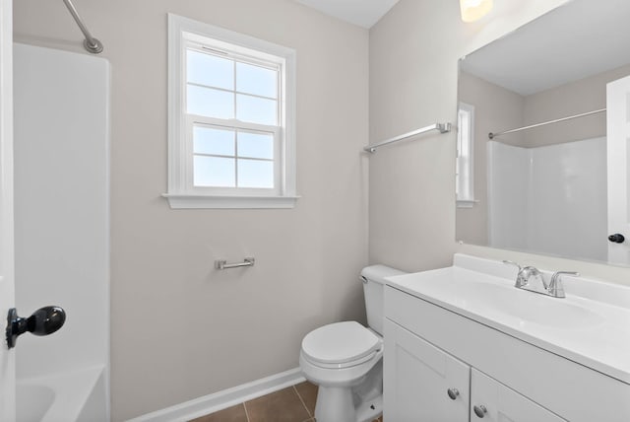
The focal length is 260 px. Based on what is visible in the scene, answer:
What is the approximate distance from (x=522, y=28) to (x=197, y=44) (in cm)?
157

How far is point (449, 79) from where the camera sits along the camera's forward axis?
131 cm

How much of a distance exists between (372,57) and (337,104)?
46cm

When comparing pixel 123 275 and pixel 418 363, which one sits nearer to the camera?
pixel 418 363

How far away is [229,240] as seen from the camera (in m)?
1.49

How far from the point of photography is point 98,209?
1206mm

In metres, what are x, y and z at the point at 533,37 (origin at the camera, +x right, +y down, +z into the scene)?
(0.87, -0.69, 1.03)

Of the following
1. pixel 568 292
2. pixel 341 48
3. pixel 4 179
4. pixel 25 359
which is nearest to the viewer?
pixel 4 179

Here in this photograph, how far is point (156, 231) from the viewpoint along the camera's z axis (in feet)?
4.36

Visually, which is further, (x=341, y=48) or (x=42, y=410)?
(x=341, y=48)

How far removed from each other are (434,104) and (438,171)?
36cm

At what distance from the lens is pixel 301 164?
1670 mm

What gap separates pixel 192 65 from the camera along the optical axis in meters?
1.48

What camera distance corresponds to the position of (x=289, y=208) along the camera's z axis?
1.64m

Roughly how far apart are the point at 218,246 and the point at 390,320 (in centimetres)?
98

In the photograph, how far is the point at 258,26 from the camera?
1535 millimetres

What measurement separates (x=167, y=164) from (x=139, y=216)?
299 millimetres

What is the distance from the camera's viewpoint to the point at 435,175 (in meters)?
1.40

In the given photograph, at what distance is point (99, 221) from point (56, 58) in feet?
2.44

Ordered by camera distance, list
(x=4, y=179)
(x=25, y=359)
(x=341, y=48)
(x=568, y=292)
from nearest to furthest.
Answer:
(x=4, y=179) → (x=568, y=292) → (x=25, y=359) → (x=341, y=48)

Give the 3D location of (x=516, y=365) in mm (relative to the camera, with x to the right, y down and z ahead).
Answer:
(510, 390, 653)

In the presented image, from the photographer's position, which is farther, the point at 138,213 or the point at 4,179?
the point at 138,213

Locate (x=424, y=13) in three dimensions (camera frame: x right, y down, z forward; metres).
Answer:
(0.61, -1.10, 1.44)
